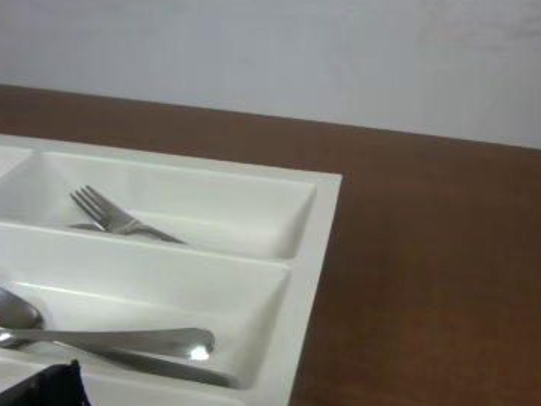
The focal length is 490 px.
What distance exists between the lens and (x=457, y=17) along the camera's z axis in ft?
1.717

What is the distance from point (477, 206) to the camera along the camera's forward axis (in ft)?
1.545

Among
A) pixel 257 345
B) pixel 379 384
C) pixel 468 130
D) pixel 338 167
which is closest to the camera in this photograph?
pixel 379 384

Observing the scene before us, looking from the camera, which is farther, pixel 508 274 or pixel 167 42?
pixel 167 42

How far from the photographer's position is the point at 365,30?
21.99 inches

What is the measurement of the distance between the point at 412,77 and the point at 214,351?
1.331 feet

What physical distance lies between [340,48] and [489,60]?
171 mm

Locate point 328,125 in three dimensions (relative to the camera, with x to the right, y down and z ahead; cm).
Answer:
(7.7, -10.1, 63.5)

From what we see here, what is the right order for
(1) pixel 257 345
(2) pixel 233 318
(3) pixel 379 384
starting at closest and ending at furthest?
(3) pixel 379 384 < (1) pixel 257 345 < (2) pixel 233 318

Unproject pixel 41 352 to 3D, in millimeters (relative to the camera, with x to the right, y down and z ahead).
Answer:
(-144, 95, 318)

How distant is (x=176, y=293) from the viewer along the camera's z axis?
354 millimetres

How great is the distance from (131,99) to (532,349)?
1.914 feet

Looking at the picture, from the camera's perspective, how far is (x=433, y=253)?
0.411 m

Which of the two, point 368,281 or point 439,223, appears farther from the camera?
point 439,223

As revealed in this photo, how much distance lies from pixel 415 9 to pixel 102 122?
1.335 ft

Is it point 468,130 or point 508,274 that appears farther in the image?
point 468,130

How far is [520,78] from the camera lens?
1.759ft

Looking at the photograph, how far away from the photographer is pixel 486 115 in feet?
1.863

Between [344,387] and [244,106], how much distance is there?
434 millimetres

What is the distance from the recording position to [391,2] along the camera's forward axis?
1.754 feet

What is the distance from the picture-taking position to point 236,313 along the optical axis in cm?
34.7

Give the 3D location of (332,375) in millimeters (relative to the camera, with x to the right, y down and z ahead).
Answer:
(41, 110, 308)

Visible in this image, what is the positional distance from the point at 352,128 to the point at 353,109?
0.107 feet
